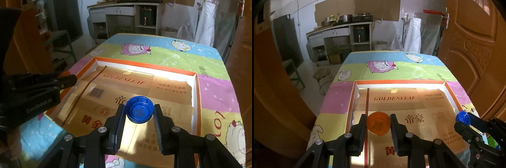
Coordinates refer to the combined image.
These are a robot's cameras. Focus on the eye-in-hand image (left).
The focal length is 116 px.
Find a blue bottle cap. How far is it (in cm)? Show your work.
Location: (139, 112)
Endpoints: (139, 95), (139, 123)
Size in the image = 123 - 95 = 28 px
True size ≈ 3.0 cm
Distance from the camera = focal length × true size / size in the image = 116 × 3.0 / 28 = 12.4 cm
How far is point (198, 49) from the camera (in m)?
0.45
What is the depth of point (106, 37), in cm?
192.9
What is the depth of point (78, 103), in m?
0.24
